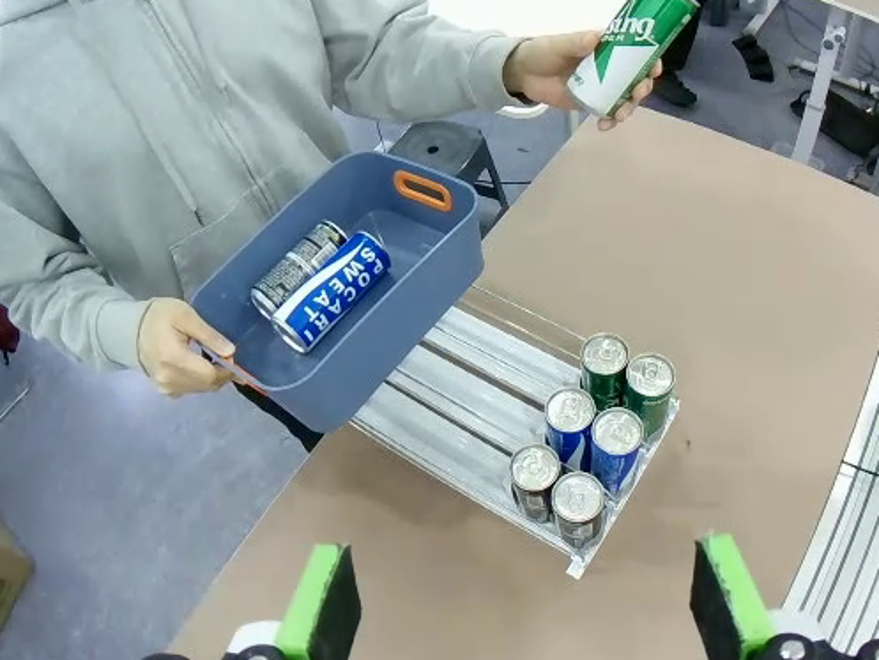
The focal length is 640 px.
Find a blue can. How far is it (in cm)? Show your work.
Position in the image: (331, 291)
Opposite edges: (284, 339), (379, 244)
Size in the image = sqrt((379 - 284)**2 + (339 - 244)**2) = 134 px
Real size ~ 13.8 cm
Distance = focal length * real size / size in the image = 640 * 13.8 / 134 = 65.9 cm
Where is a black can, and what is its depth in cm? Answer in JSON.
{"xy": [298, 266], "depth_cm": 63.8}
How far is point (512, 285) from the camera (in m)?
0.902
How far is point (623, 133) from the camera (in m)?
1.062
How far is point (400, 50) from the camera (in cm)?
70.5
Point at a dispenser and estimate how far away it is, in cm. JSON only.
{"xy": [462, 368], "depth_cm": 83.7}
